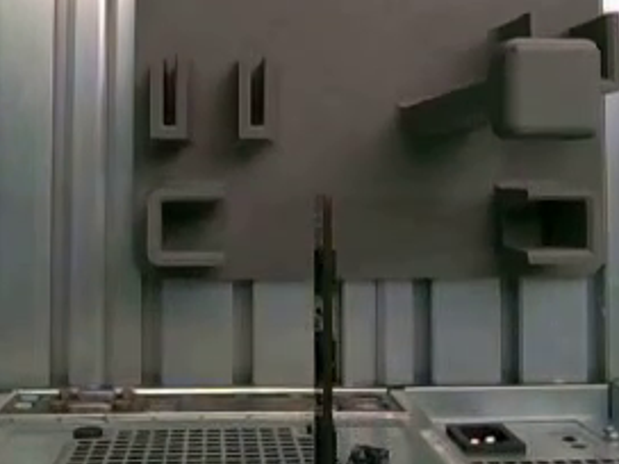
Along the camera's viewing axis, the spot at <167, 246> is 0.372 m out.
Of the spot at <481, 310> and the spot at <533, 453>, the more remote from the camera is the spot at <481, 310>.
The distance separating the spot at <324, 10> and the spot at <481, 310> is roughly 0.150 m.
The distance between the camera and the spot at <349, 110> comes out to 0.394 m.
The distance from the spot at <533, 453> to the spot at <535, 260> is 0.073 m.
